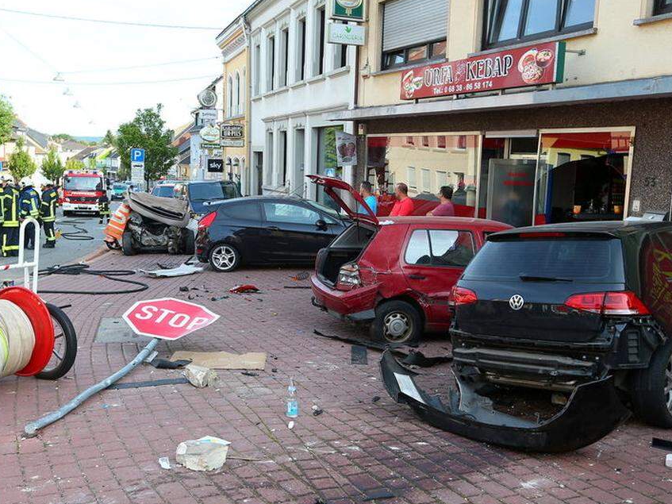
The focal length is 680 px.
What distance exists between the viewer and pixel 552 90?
36.2 feet

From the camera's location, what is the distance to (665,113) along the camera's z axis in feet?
32.3

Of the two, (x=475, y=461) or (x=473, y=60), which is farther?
(x=473, y=60)

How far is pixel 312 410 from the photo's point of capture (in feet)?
18.0

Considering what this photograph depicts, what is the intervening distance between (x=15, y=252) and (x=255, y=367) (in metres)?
11.6

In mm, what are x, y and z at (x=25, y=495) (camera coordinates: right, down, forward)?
(-1777, 1395, 3902)

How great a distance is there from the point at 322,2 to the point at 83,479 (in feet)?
66.8

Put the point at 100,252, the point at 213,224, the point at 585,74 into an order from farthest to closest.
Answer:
the point at 100,252 > the point at 213,224 > the point at 585,74

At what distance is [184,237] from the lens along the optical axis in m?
16.7

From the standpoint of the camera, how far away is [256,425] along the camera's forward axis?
16.8ft

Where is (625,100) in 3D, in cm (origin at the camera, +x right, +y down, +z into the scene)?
(434, -227, 1029)

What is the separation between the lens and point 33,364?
19.5 feet

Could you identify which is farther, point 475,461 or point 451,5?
point 451,5

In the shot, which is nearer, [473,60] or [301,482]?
[301,482]

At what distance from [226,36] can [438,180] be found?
2408 cm

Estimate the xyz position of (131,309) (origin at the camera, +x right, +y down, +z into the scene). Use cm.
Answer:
(-210, 59, 700)

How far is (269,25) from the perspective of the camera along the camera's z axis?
1105 inches

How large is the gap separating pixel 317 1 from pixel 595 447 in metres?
20.2

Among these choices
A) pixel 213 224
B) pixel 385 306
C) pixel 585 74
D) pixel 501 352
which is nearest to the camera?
pixel 501 352

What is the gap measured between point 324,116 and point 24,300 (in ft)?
54.0

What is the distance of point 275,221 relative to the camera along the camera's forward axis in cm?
1405

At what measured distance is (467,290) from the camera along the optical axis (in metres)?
5.50

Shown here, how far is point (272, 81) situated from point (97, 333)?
21513mm
